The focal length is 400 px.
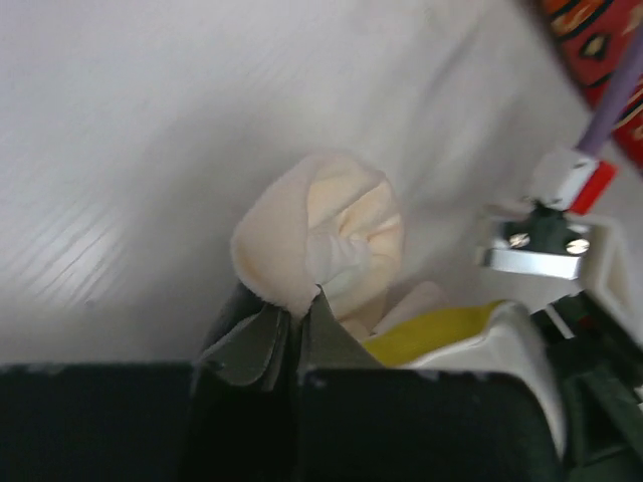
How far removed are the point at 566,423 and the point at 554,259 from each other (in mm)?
67

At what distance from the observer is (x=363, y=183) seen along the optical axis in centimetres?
17.9

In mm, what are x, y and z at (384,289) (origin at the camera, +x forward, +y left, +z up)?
(198, -32, -22)

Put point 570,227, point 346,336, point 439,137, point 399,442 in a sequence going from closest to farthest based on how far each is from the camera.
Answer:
point 399,442 → point 346,336 → point 570,227 → point 439,137

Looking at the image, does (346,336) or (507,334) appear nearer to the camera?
(346,336)

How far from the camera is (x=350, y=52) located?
22.2 centimetres

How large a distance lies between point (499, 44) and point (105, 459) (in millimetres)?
313

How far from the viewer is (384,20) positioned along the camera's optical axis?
22.9cm

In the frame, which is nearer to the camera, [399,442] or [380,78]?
[399,442]

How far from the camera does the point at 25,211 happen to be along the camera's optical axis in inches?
6.48

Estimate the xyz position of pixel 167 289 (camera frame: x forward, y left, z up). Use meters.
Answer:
(0.189, 0.073, -0.021)

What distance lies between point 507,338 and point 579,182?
0.066 meters

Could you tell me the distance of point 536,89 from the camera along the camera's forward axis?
0.280 m

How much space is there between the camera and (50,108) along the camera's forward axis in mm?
166

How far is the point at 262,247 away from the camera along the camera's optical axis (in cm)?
13.1

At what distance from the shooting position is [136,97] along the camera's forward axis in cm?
17.9

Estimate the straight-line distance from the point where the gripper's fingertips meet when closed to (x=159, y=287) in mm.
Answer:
81

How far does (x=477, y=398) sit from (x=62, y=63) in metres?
0.204

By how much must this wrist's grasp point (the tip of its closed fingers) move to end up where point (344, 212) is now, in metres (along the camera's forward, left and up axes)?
(0.023, -0.016, 0.032)

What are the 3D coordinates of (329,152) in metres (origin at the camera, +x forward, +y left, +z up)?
(0.219, -0.005, 0.052)

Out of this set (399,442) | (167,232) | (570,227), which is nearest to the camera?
(399,442)

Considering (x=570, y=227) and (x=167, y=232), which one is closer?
(x=570, y=227)

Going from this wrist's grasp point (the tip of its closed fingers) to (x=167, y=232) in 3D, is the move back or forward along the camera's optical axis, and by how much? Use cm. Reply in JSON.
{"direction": "forward", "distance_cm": 3.8}

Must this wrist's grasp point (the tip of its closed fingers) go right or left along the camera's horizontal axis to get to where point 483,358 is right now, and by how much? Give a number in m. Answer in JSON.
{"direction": "right", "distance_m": 0.068}

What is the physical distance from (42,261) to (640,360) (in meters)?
0.236

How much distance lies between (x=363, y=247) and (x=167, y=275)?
94 millimetres

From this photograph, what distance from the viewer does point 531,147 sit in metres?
0.282
